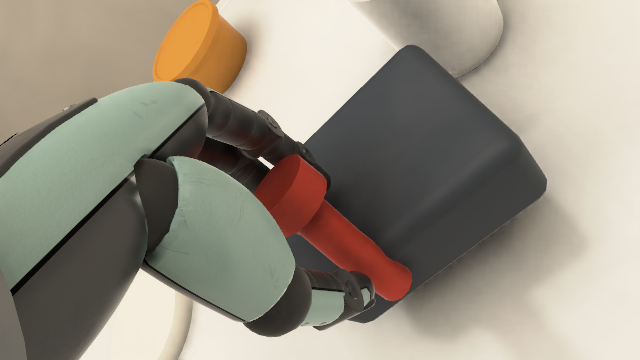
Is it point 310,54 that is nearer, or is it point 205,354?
point 205,354

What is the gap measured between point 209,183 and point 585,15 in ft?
0.763

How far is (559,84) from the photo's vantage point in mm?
214

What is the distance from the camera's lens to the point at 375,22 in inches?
8.78

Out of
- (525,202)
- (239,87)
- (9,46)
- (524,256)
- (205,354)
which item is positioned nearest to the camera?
(525,202)

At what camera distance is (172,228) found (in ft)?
0.244

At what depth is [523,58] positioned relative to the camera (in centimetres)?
23.3

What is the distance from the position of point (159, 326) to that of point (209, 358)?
0.197ft

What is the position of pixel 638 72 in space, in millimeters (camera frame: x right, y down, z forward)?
(150, -51, 192)

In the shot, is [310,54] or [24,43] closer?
[310,54]

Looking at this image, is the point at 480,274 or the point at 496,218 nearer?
the point at 496,218

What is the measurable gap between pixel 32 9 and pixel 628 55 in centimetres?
221.2

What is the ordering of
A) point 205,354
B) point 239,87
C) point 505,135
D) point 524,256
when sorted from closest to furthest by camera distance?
point 505,135, point 524,256, point 205,354, point 239,87

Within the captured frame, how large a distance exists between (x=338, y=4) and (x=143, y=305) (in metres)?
0.322

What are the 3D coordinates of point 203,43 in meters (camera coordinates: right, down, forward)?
(-0.114, -0.134, 0.400)

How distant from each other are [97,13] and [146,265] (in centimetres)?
218.7

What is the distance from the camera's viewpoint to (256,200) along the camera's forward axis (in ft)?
0.292

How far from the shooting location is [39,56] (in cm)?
190.6

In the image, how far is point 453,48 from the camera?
232mm

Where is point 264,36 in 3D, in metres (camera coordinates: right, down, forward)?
(-0.059, -0.153, 0.436)

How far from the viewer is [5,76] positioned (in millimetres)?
1914

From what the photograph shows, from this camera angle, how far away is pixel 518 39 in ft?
0.785

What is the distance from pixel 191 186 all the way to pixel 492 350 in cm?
17.1
